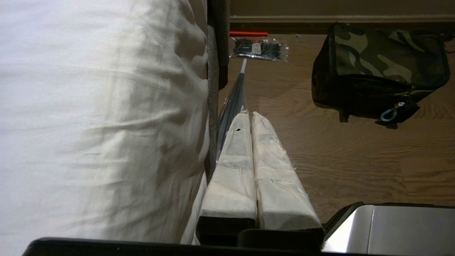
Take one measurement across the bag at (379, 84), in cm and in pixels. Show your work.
Real size ≈ 26.9 cm
Edge pixels: (376, 118), (385, 29)
Size in pixels = √((385 − 376)² + (118 − 29)²) = 89 px
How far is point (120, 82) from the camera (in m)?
0.175
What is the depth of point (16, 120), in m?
0.154
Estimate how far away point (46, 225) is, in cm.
13.4
